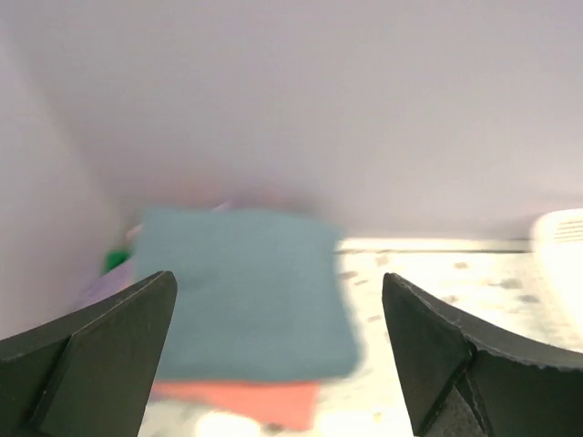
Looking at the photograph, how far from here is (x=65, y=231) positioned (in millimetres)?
416

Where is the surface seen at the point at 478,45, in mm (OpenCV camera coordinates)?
(162, -158, 314)

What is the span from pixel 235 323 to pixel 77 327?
0.331 meters

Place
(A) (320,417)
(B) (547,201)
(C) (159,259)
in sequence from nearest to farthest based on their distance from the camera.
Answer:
(C) (159,259) → (A) (320,417) → (B) (547,201)

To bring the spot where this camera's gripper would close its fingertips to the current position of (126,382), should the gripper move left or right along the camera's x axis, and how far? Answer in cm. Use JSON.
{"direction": "left", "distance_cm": 4.2}

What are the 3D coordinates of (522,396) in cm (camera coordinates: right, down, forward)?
(3.7, 2.9, 5.8)

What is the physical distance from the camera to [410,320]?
0.371ft

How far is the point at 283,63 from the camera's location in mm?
325

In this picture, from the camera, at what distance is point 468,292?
546 millimetres

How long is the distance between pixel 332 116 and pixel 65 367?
348 millimetres

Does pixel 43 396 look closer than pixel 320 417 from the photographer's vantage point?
Yes

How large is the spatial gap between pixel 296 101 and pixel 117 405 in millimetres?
321

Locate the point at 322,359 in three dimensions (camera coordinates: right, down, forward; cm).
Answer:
(3.0, 16.1, 41.3)

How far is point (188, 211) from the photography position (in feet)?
1.473

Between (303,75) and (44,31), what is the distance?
0.226 metres

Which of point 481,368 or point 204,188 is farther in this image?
point 204,188

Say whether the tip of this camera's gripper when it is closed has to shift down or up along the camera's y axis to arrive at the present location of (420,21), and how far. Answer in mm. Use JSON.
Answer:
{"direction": "up", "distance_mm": 192}

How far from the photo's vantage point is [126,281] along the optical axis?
44.9cm

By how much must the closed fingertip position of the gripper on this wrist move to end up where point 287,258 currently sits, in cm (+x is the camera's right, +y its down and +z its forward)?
(-0.5, 2.4, 31.8)

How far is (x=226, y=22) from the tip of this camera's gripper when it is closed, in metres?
0.244

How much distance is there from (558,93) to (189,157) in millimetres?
410

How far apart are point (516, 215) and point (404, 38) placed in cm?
38.2

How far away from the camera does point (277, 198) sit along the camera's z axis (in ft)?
1.666

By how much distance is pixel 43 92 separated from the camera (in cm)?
35.1

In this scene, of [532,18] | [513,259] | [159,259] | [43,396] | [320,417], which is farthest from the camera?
[513,259]

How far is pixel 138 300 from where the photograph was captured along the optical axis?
0.112 metres
